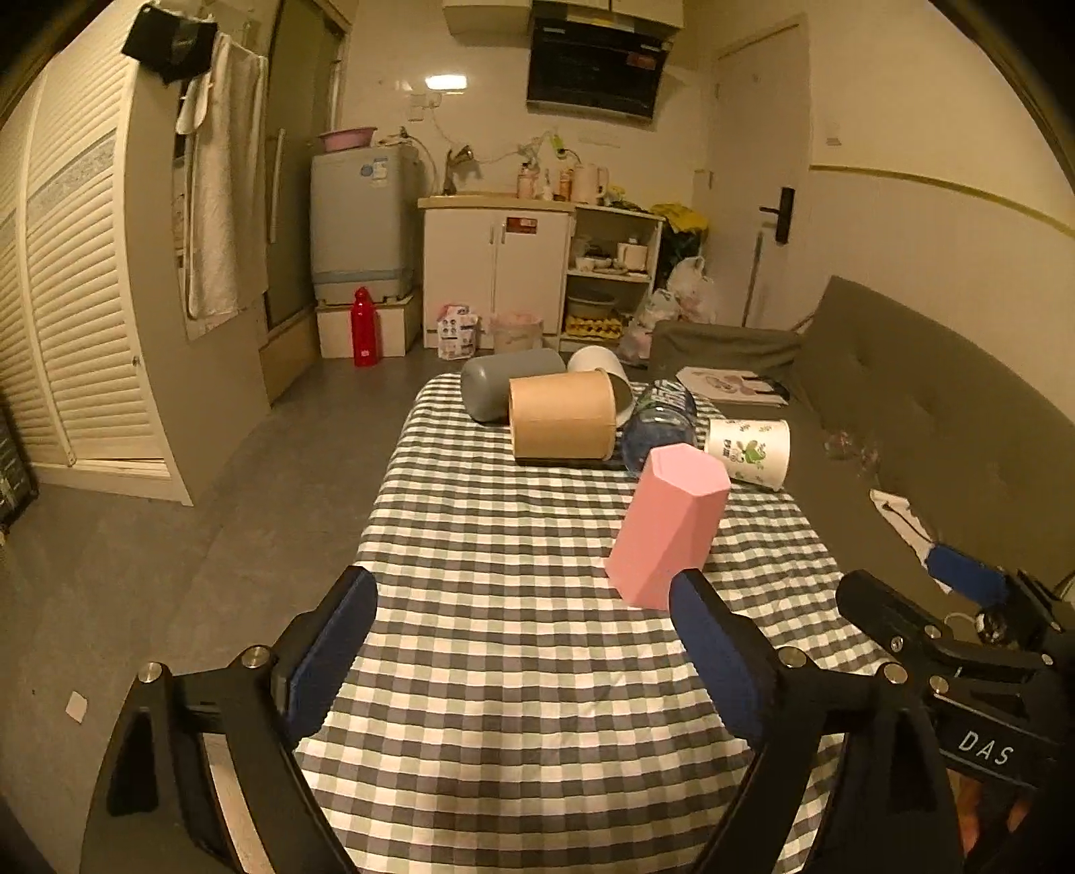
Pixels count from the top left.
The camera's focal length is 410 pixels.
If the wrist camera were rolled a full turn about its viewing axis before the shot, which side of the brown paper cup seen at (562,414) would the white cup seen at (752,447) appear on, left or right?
Right

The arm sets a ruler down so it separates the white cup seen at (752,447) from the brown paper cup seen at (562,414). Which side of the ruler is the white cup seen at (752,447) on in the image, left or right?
Right

